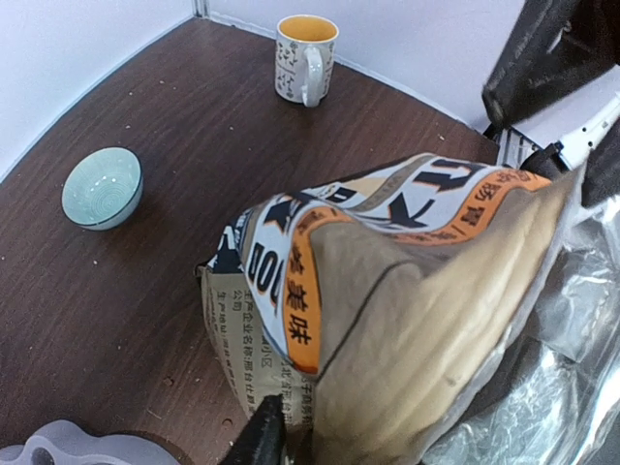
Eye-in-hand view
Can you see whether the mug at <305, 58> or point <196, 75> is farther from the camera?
point <196, 75>

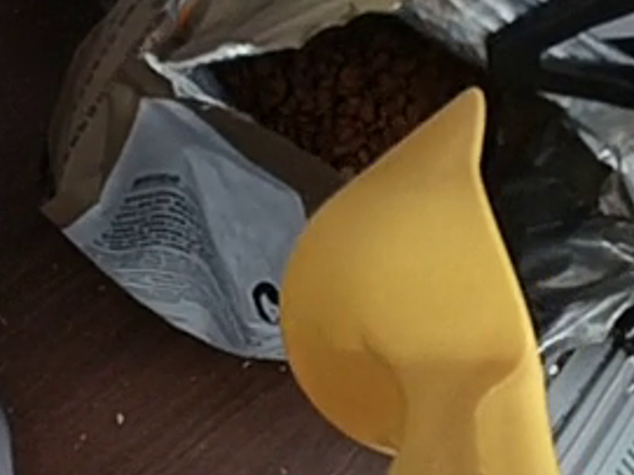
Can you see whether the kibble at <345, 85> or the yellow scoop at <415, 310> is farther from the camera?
the kibble

